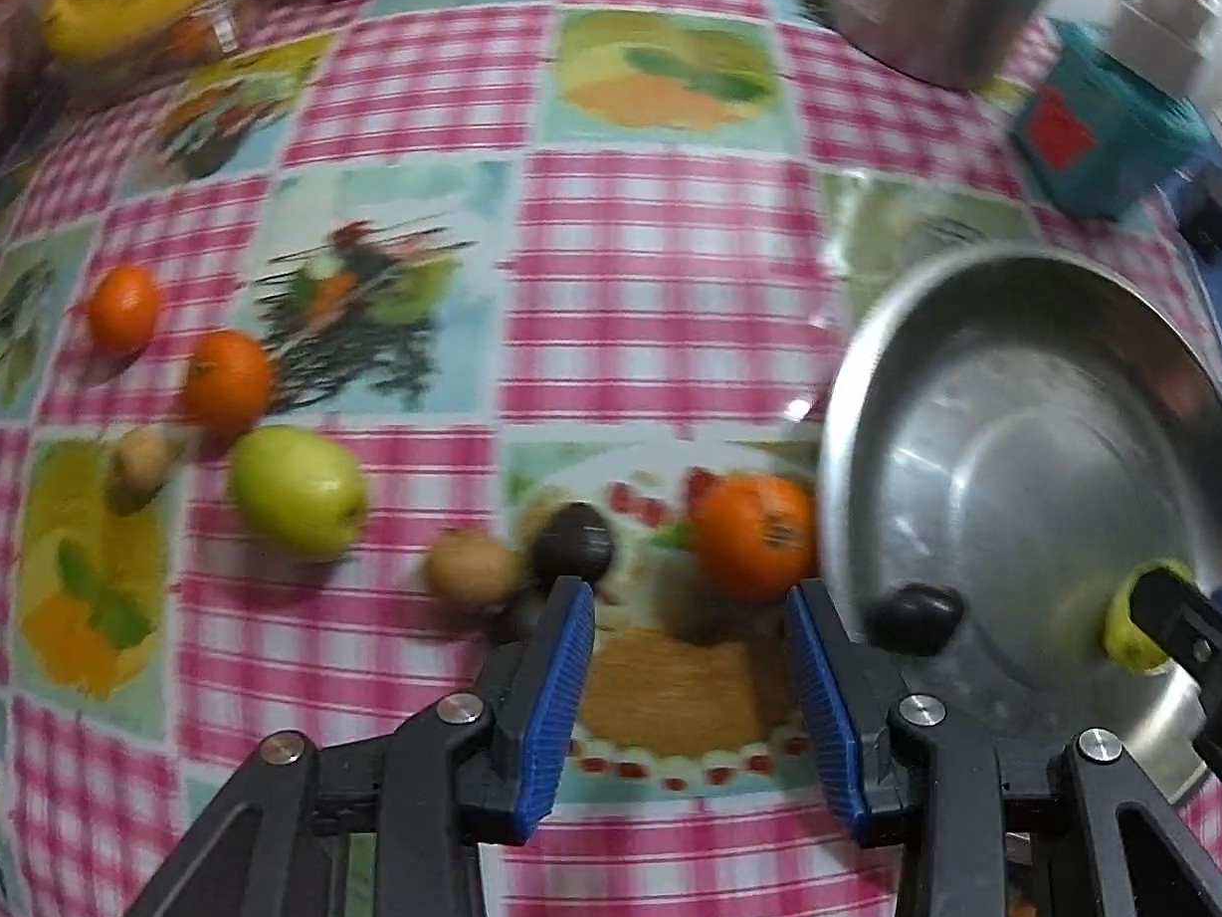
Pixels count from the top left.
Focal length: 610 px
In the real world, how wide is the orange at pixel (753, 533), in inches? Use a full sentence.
For the orange at pixel (753, 533), the width is 1.4 inches.
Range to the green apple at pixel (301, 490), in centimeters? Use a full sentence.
From the viewpoint of this photo, the green apple at pixel (301, 490) is 14.7 centimeters away.
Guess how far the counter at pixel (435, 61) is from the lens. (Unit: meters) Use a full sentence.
The distance between the lens and the counter at pixel (435, 61) is 0.249 meters.
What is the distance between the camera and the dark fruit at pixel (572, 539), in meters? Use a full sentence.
The distance between the lens and the dark fruit at pixel (572, 539) is 0.168 meters.
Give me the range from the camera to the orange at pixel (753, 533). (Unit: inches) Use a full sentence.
The camera is separated from the orange at pixel (753, 533) by 6.4 inches.
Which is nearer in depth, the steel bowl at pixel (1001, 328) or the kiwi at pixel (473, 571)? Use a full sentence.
Of the kiwi at pixel (473, 571) and the steel bowl at pixel (1001, 328), the one nearer the lens is the kiwi.
